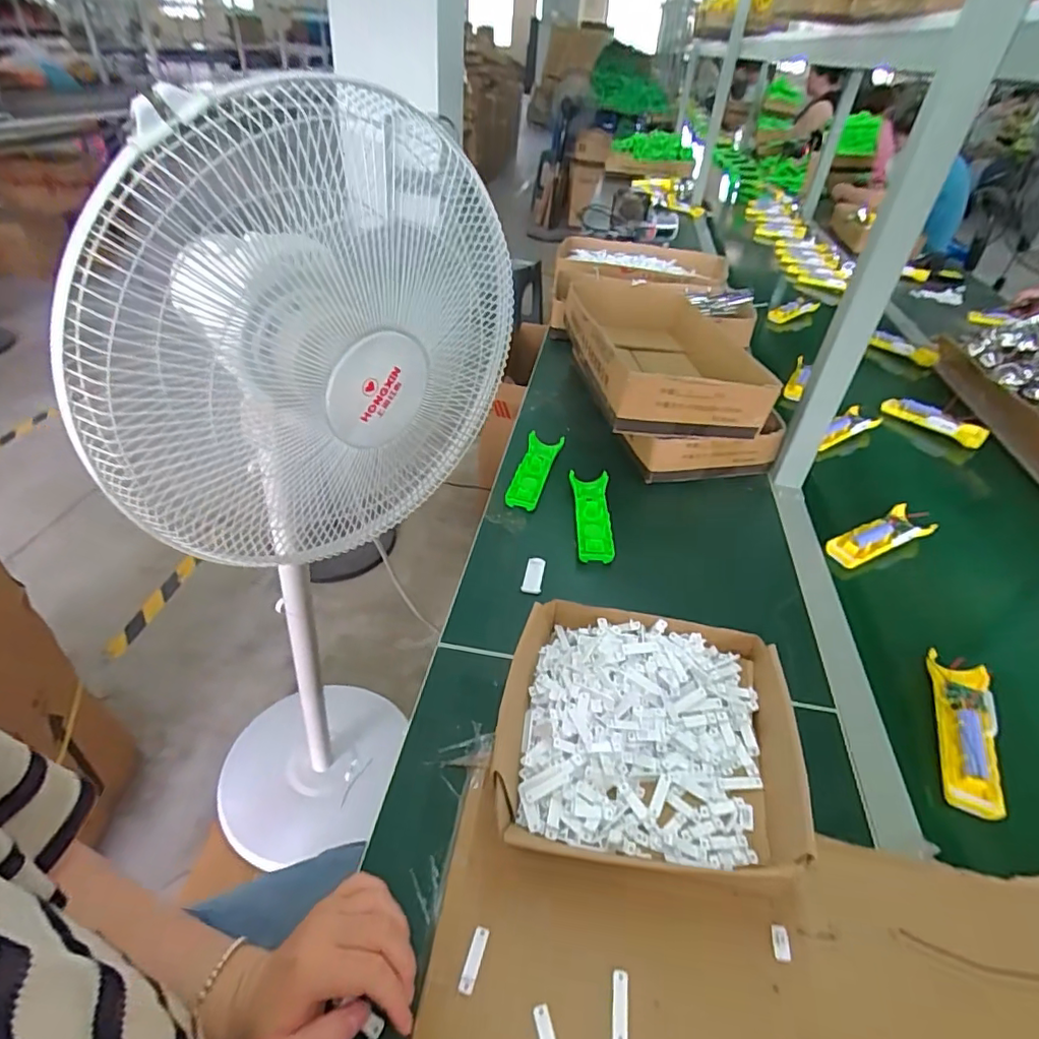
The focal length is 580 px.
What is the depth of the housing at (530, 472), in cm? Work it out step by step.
Edge pixels: (560, 437), (530, 512)
Real size ≈ 11.5 cm
Size in the image = sqrt((560 - 530)^2 + (512 - 437)^2) = 81 px
Distance = focal length * real size / size in the image = 580 * 11.5 / 81 = 82.3 cm
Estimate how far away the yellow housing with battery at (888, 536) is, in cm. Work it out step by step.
Edge pixels: (828, 557), (925, 513)
Real size ≈ 14.0 cm
Size in the image = sqrt((925 - 828)^2 + (557 - 513)^2) = 107 px
Distance = focal length * real size / size in the image = 580 * 14.0 / 107 = 75.9 cm
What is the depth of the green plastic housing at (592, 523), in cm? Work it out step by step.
Edge pixels: (600, 474), (608, 564)
Real size ≈ 11.9 cm
Size in the image = sqrt((608 - 600)^2 + (564 - 474)^2) = 90 px
Distance = focal length * real size / size in the image = 580 * 11.9 / 90 = 76.7 cm
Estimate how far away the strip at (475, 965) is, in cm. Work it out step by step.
Edge pixels: (483, 926), (463, 995)
Real size ≈ 4.9 cm
Size in the image = sqrt((483 - 463)^2 + (995 - 926)^2) = 72 px
Distance = focal length * real size / size in the image = 580 * 4.9 / 72 = 39.5 cm
